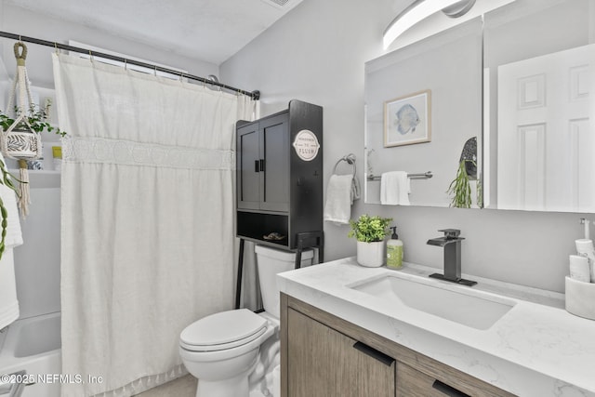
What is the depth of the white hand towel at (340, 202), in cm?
162.0
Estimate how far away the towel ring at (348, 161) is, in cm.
165.1
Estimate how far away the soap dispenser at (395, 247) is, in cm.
135.4
